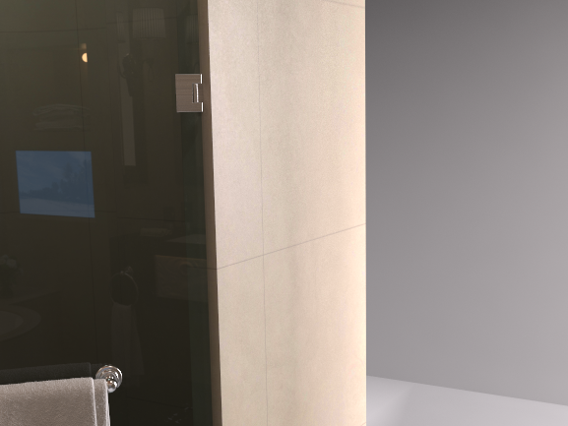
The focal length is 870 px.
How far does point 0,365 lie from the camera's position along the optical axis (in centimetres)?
480

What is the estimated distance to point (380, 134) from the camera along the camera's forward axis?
4.72m

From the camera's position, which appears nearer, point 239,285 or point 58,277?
point 239,285

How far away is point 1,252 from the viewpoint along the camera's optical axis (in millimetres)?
4946

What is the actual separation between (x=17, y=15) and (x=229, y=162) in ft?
12.1

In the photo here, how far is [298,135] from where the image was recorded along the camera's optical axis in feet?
7.45

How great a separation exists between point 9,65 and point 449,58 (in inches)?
100

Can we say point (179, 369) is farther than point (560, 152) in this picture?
Yes

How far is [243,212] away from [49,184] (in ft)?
11.0

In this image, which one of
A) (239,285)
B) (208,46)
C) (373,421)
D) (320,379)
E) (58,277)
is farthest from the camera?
(58,277)

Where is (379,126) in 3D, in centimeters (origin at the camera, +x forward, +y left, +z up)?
(472, -51, 46)

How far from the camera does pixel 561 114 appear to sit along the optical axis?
4241 mm

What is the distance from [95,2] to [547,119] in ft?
9.15

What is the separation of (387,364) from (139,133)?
2.02 m

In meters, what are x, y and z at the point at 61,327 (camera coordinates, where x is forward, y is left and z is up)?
(5.02, 1.29, -0.66)

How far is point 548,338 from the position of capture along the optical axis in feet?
14.4

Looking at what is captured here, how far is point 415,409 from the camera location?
172 inches

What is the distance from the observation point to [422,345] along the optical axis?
473 cm

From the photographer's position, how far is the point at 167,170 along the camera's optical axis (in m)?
5.31

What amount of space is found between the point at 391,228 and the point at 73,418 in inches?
122

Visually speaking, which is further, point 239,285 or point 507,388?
point 507,388

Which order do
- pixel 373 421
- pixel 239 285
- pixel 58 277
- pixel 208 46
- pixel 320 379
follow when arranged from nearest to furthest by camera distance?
1. pixel 208 46
2. pixel 239 285
3. pixel 320 379
4. pixel 373 421
5. pixel 58 277

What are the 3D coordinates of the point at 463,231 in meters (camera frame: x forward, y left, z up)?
(4.55, -0.93, -0.10)
